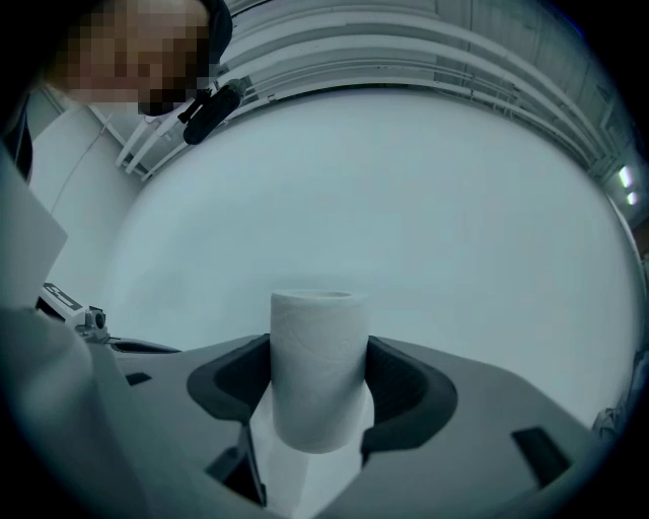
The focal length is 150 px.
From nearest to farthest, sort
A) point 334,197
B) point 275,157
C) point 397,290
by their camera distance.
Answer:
point 397,290
point 334,197
point 275,157

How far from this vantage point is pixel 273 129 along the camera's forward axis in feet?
1.595

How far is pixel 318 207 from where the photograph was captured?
0.289 metres

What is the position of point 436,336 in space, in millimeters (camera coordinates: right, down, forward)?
(154, 105, 170)

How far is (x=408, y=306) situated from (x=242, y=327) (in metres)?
0.257

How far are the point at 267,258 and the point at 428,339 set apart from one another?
0.282m

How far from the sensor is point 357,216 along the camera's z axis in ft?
0.872

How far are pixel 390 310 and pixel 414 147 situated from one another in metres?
0.422

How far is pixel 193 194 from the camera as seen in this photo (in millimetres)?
407

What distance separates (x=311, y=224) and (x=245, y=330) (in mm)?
215

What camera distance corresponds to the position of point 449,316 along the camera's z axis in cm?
17.5

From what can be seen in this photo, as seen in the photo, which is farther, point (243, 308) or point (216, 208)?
point (216, 208)

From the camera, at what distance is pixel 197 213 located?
0.360 metres

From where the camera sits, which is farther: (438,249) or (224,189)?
(224,189)

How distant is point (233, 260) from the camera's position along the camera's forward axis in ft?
0.906

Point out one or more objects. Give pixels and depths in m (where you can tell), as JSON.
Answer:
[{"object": "toilet paper roll", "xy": [315, 350]}, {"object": "loose sheet", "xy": [294, 476]}, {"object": "pale wall", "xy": [406, 181], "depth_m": 0.280}]

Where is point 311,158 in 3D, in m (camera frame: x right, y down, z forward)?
(-0.033, -0.264, 0.359)

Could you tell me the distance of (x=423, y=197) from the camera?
0.848ft
